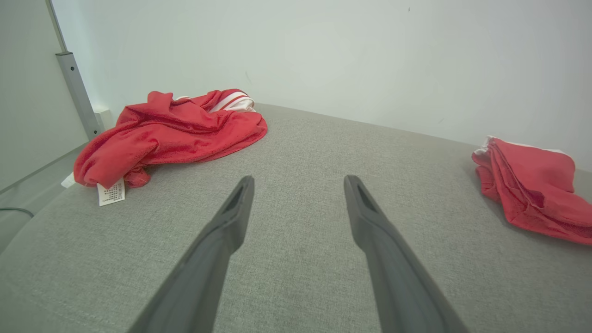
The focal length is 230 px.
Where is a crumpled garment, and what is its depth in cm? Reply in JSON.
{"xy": [171, 134], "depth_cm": 28.0}
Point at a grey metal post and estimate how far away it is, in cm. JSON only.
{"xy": [76, 88], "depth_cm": 70.4}
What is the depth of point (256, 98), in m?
0.719
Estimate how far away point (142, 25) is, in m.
0.666
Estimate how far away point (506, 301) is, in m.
0.201
